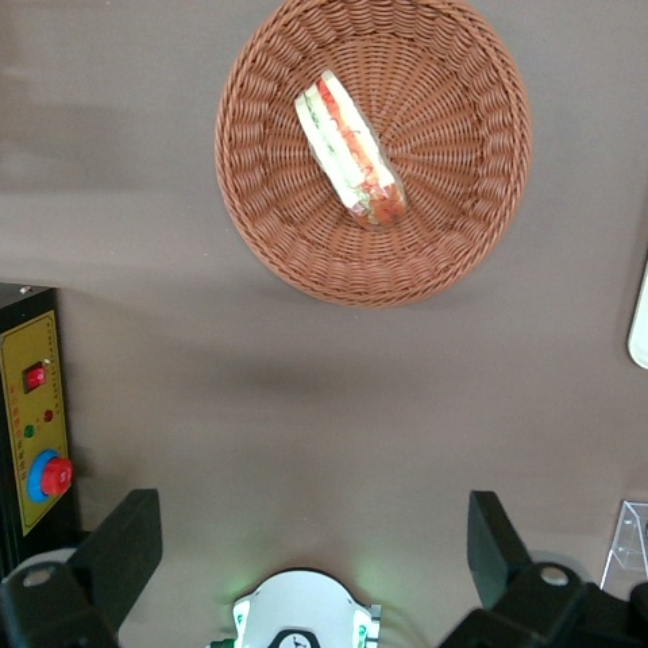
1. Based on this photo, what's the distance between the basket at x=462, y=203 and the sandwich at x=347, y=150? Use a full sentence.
The basket at x=462, y=203 and the sandwich at x=347, y=150 are 15.4 centimeters apart.
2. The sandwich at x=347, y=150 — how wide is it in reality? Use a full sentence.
The physical width of the sandwich at x=347, y=150 comes out to 5.3 centimeters.
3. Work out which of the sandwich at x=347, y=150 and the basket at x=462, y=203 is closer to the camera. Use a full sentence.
Between the basket at x=462, y=203 and the sandwich at x=347, y=150, the nearer to the camera turns out to be the sandwich.
